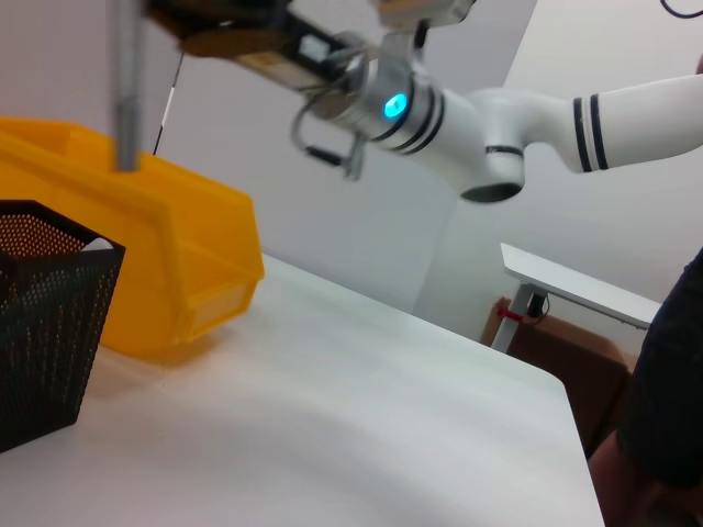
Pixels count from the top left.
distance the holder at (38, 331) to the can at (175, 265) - 129 mm
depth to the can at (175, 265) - 447 mm
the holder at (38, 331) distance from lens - 327 mm
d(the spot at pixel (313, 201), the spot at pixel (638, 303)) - 1586 mm
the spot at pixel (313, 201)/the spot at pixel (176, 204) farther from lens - the spot at pixel (313, 201)
